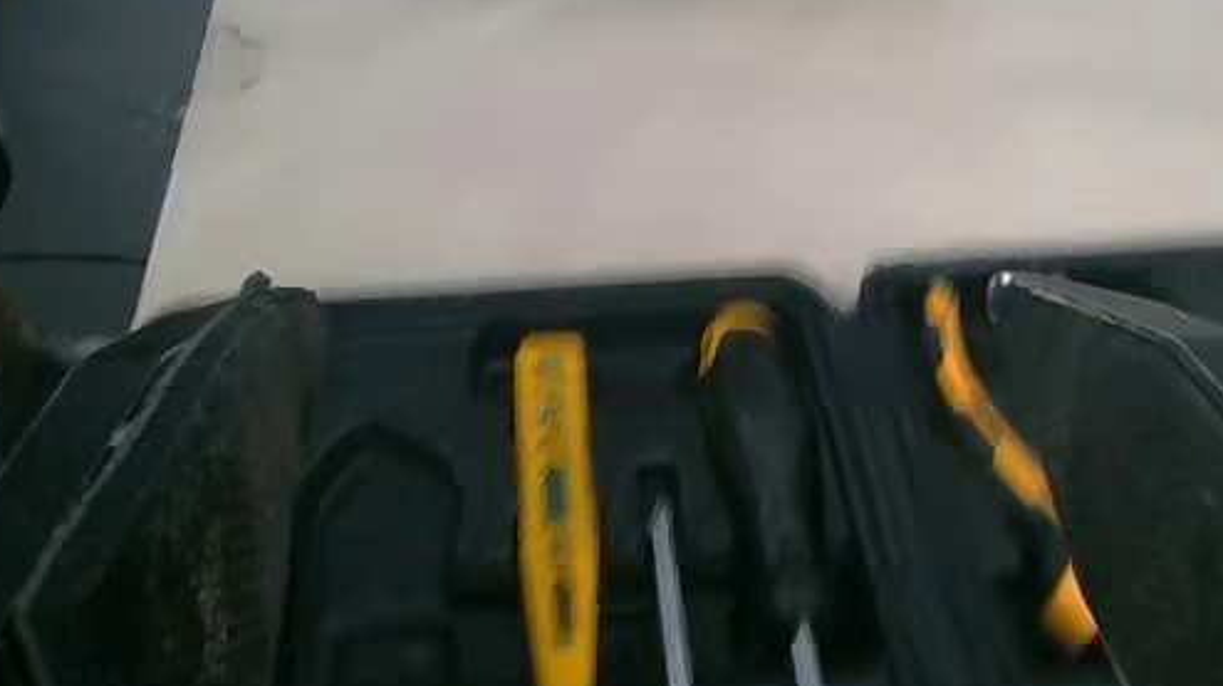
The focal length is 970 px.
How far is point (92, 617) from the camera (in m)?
0.055
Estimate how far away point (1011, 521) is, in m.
0.224
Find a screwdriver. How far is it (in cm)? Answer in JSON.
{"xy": [550, 362], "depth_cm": 24.7}
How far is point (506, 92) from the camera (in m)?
0.366
